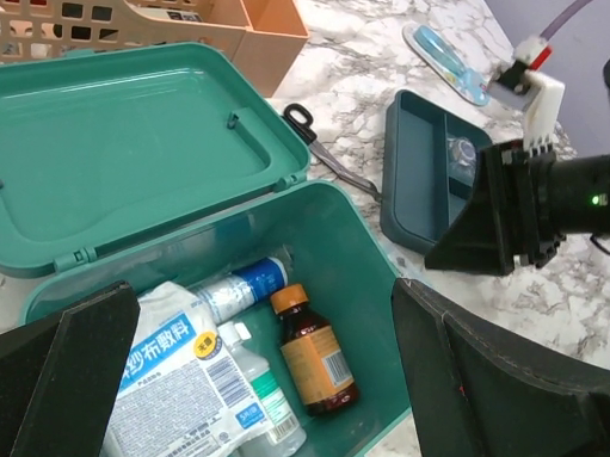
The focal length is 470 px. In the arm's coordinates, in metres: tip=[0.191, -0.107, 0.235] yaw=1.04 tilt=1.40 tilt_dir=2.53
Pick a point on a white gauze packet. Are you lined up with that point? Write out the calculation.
White gauze packet: pixel (188, 408)
Where the gripper would land if lowered straight down: (164, 379)
Error right in the image ≈ 0.014 m
Error up in the image ≈ -0.015 m
Image right, in the arm's axes = (cos(yaw), sin(yaw)) = (cos(1.04), sin(1.04)) = (0.506, 0.862)
Image up, in the arm's axes = (-sin(yaw), cos(yaw)) = (-0.862, 0.506)
Move = error right * image right + error up * image up = 0.014 * (0.506, 0.862) + (-0.015) * (-0.862, 0.506) = (0.020, 0.004) m
Target = tip + move = (0.191, -0.107) + (0.020, 0.004) = (0.211, -0.103) m
Length of the move = sqrt(0.020^2 + 0.004^2) = 0.02040 m
Lined up (within 0.02 m)? 0.02040 >= 0.02, so no
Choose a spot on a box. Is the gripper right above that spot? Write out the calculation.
Box: pixel (142, 167)
Where the gripper would land if lowered straight down: (164, 379)
Error right in the image ≈ -0.032 m
Error up in the image ≈ 0.134 m
Image right, in the arm's axes = (cos(yaw), sin(yaw)) = (cos(1.04), sin(1.04)) = (0.506, 0.862)
Image up, in the arm's axes = (-sin(yaw), cos(yaw)) = (-0.862, 0.506)
Move = error right * image right + error up * image up = -0.032 * (0.506, 0.862) + 0.134 * (-0.862, 0.506) = (-0.132, 0.040) m
Target = tip + move = (0.191, -0.107) + (-0.132, 0.040) = (0.059, -0.067) m
Length of the move = sqrt((-0.132)^2 + 0.040^2) = 0.138 m
Lined up (within 0.02 m)? 0.138 >= 0.02, so no
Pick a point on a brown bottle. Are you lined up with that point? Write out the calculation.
Brown bottle: pixel (322, 378)
Where the gripper would land if lowered straight down: (164, 379)
Error right in the image ≈ 0.122 m
Error up in the image ≈ 0.016 m
Image right, in the arm's axes = (cos(yaw), sin(yaw)) = (cos(1.04), sin(1.04)) = (0.506, 0.862)
Image up, in the arm's axes = (-sin(yaw), cos(yaw)) = (-0.862, 0.506)
Move = error right * image right + error up * image up = 0.122 * (0.506, 0.862) + 0.016 * (-0.862, 0.506) = (0.048, 0.113) m
Target = tip + move = (0.191, -0.107) + (0.048, 0.113) = (0.239, 0.006) m
Length of the move = sqrt(0.048^2 + 0.113^2) = 0.123 m
Lined up (within 0.02 m)? 0.123 >= 0.02, so no
